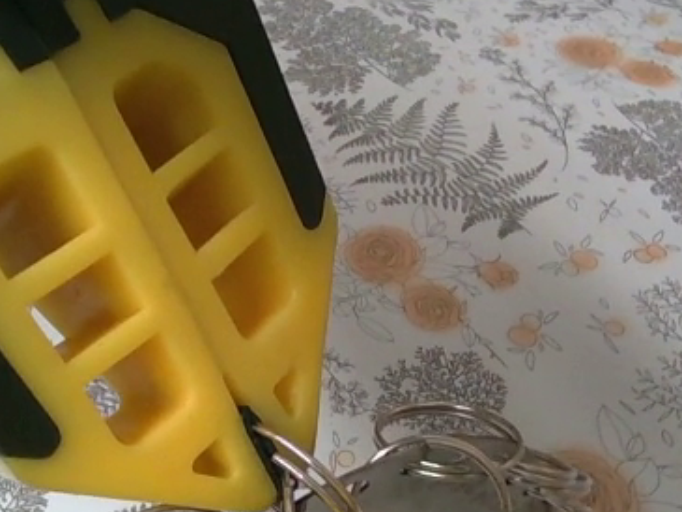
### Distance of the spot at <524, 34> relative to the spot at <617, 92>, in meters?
about 0.085m

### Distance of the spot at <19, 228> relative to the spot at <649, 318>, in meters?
about 0.324m

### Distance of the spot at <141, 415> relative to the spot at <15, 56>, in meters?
about 0.042m

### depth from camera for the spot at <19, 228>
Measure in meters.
about 0.077m

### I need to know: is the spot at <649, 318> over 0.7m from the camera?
no

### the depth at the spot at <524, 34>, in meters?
about 0.525m

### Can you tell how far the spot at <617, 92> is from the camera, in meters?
about 0.476m

